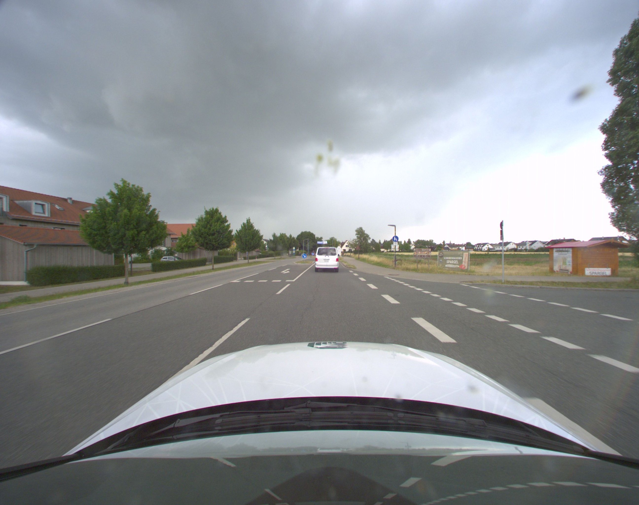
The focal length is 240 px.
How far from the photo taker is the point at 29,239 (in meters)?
16.4

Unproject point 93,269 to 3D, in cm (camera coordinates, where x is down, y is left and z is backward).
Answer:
(151, 1874, -1947)

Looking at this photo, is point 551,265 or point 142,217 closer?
point 142,217

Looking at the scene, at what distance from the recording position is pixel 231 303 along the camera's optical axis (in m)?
7.35

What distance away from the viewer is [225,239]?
26.9 m

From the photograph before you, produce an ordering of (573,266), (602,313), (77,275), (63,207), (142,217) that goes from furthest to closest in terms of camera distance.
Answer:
(63,207) > (77,275) > (573,266) > (142,217) > (602,313)

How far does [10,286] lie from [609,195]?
116ft

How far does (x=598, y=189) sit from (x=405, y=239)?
1226cm

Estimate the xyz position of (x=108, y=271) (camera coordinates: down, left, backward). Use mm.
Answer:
(1730, 18674, -20702)

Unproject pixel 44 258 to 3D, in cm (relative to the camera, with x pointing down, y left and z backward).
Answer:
(52, 1976, -1690)

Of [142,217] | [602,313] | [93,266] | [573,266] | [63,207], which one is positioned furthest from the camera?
[63,207]

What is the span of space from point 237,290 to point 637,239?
18358 millimetres

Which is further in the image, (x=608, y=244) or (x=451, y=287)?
(x=608, y=244)

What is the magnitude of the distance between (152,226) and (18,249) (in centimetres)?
915

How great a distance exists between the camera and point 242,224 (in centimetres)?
3995

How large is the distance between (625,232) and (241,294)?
57.9 feet

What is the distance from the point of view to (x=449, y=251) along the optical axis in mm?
21995

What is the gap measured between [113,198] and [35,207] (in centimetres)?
2503

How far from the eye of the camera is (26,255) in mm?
16144

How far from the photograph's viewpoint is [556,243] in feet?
61.1

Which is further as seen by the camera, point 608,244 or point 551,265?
point 551,265

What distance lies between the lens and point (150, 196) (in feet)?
54.0

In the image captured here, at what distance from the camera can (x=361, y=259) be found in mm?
46208
